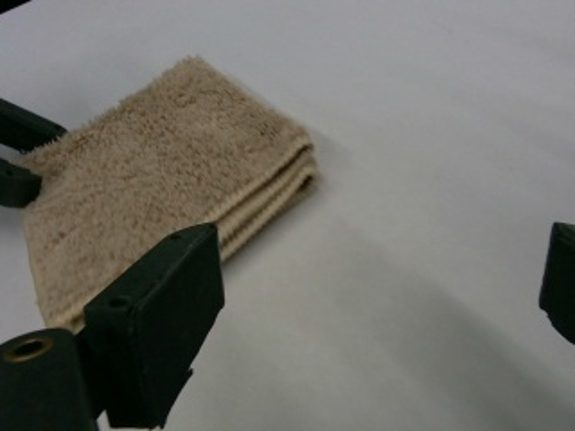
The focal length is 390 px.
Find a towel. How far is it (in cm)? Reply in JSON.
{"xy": [191, 157], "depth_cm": 18.9}
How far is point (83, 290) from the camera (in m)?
0.15
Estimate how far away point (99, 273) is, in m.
0.16
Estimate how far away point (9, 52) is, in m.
0.33
